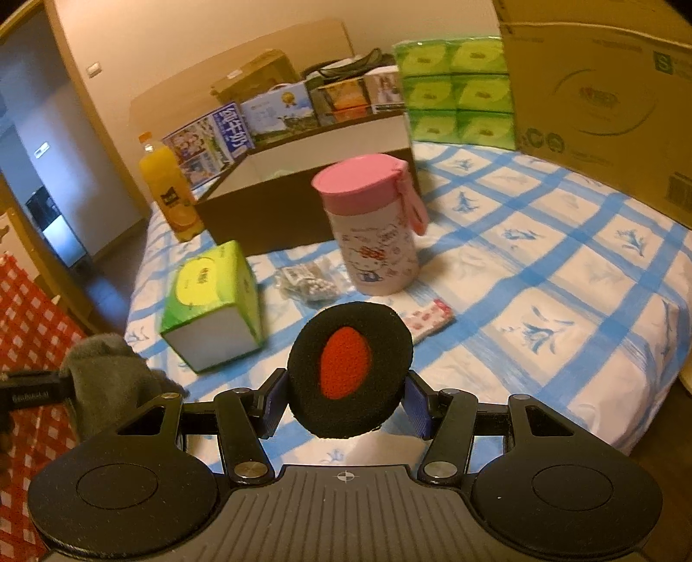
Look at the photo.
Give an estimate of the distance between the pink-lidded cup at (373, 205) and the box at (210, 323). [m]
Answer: Approximately 0.202 m
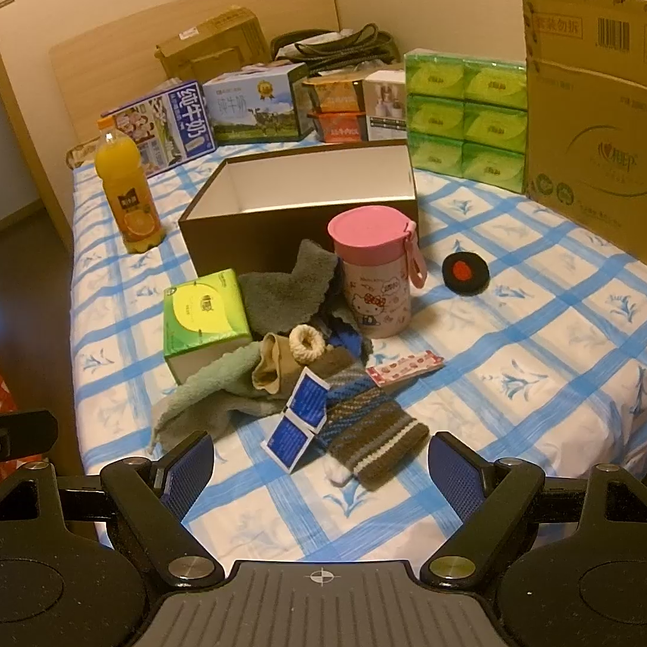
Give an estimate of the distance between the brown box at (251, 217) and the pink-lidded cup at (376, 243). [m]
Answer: Approximately 0.213 m
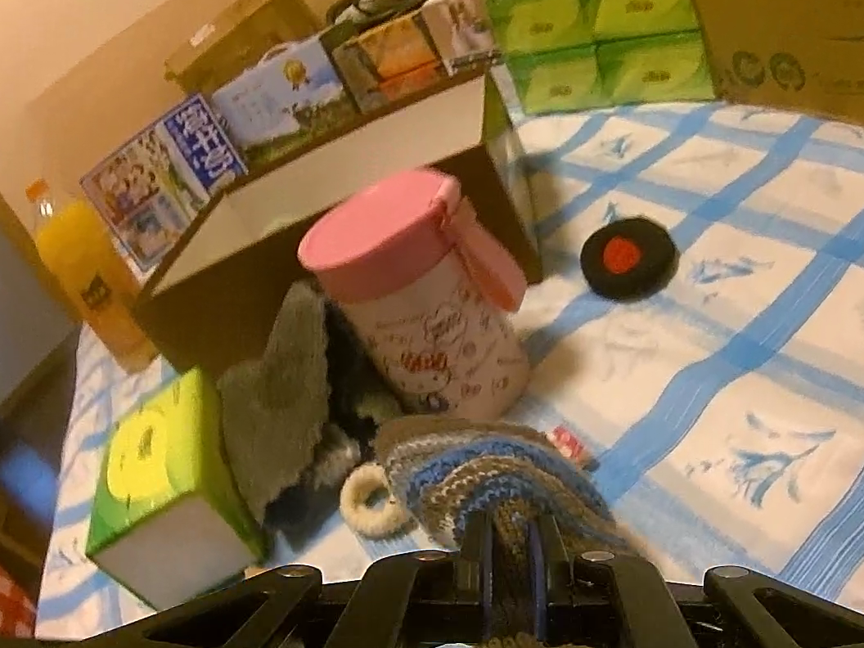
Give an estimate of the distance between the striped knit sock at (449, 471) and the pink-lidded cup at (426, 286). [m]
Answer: Approximately 0.185 m
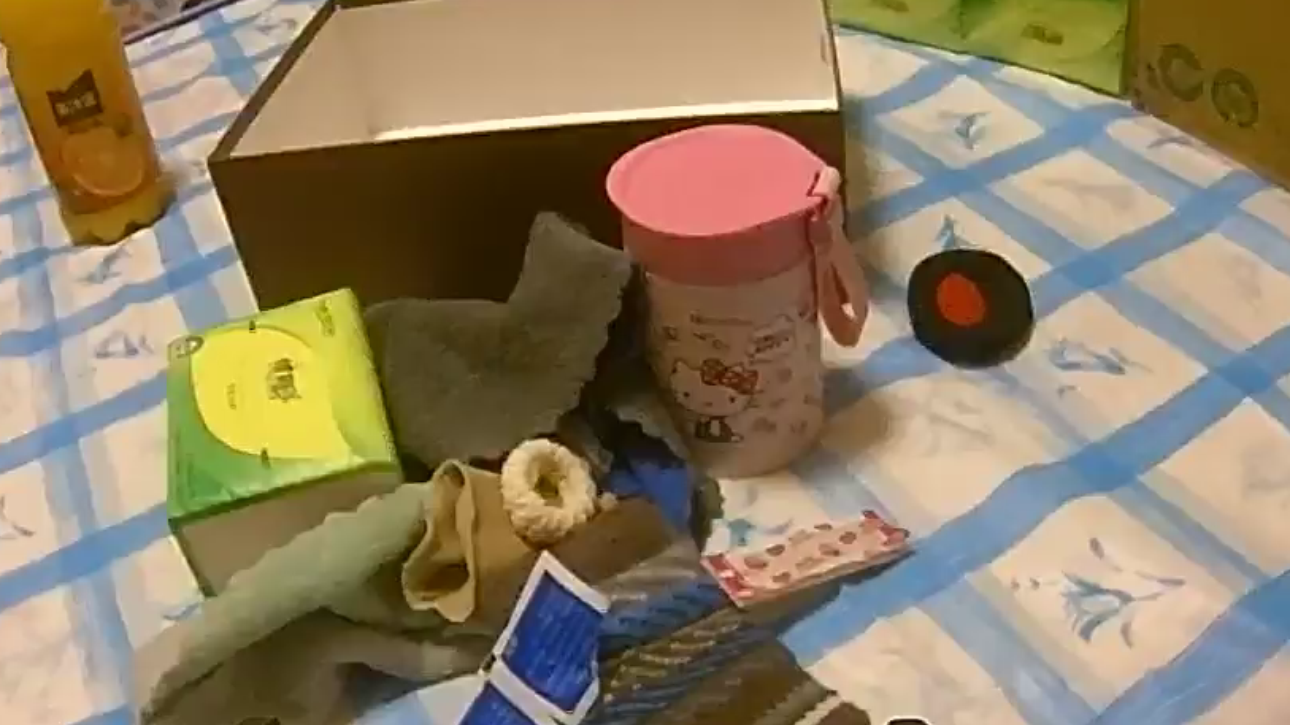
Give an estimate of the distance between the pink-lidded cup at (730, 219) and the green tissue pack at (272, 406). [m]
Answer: Approximately 0.210 m
